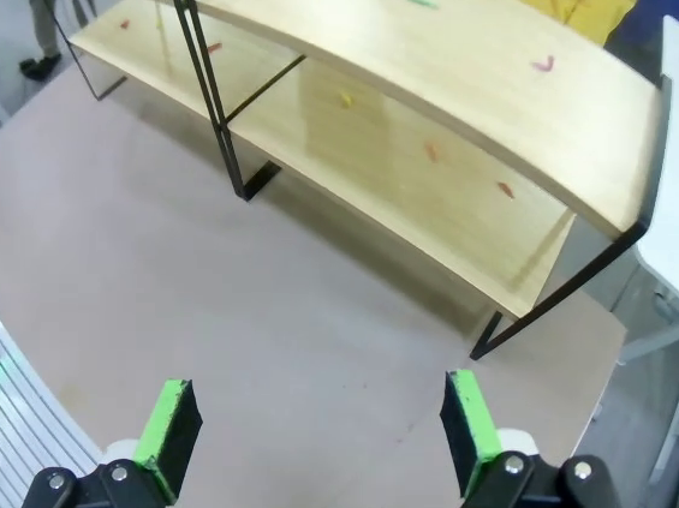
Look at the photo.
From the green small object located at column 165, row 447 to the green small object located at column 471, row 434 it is eight centimetres.
